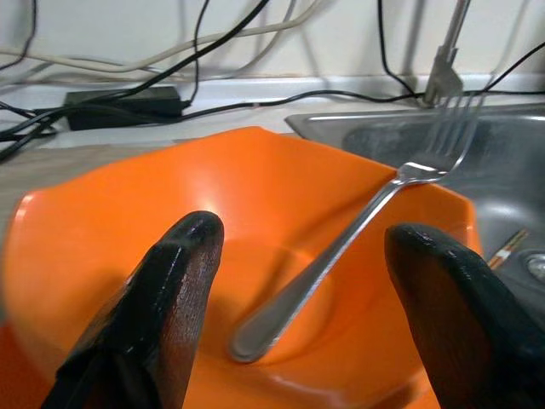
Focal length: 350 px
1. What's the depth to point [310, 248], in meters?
0.225
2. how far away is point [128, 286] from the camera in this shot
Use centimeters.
6.7
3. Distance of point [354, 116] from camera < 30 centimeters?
Nope.
